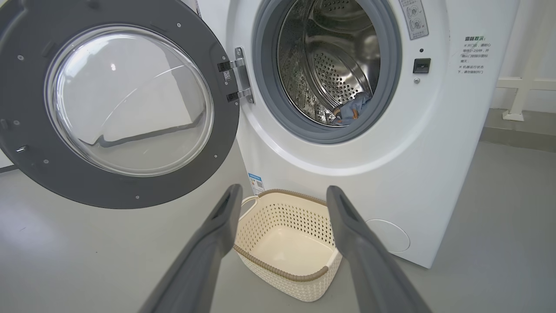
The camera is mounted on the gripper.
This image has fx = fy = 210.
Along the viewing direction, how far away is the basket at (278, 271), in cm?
38 centimetres
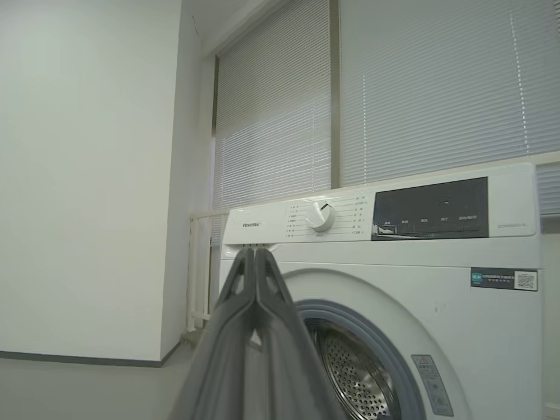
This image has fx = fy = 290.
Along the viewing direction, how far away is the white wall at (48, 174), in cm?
147 centimetres
